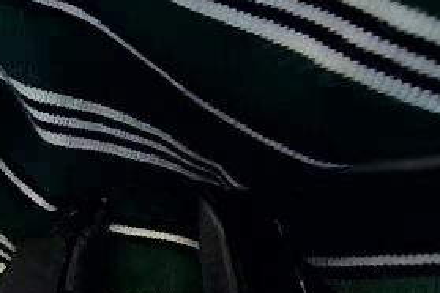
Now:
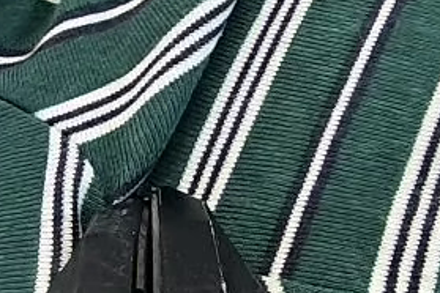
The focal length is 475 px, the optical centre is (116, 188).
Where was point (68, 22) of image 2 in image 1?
moved
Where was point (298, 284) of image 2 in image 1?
moved
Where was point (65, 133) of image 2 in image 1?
moved
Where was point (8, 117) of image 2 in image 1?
moved
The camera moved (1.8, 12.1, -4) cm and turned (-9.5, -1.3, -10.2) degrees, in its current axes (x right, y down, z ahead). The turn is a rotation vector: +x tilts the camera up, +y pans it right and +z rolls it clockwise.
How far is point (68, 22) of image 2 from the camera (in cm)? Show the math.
Same point in image 1: it moved, so can't triangulate
Depth: about 10.7 cm
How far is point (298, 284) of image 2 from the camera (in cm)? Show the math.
Same point in image 1: it moved, so can't triangulate
Depth: about 9.1 cm
